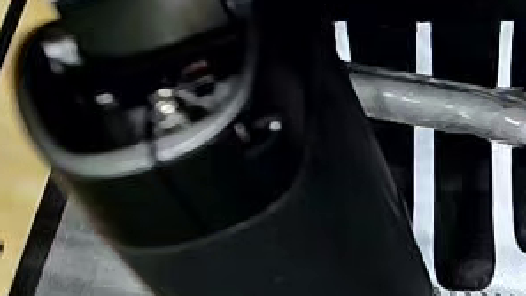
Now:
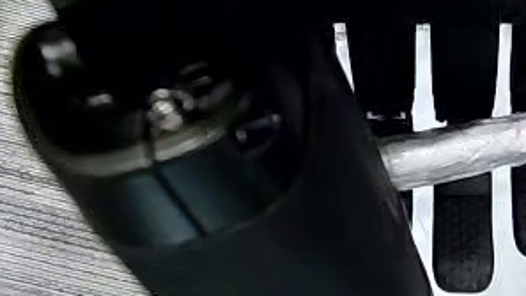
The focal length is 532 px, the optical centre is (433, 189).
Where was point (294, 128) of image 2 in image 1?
on the gripper
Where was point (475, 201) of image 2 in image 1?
moved
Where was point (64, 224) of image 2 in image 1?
out of view
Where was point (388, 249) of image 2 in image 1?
on the gripper
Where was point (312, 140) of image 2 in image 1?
on the gripper
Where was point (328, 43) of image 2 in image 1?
on the gripper
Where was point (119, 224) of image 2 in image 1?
on the gripper
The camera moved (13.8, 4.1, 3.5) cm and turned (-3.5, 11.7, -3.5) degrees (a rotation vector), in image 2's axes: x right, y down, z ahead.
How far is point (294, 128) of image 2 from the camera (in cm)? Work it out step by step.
In image 1: it moves with the camera, so can't triangulate
Depth ≈ 5.4 cm
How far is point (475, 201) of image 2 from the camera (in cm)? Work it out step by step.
In image 1: it moved, so can't triangulate
Depth ≈ 14.1 cm
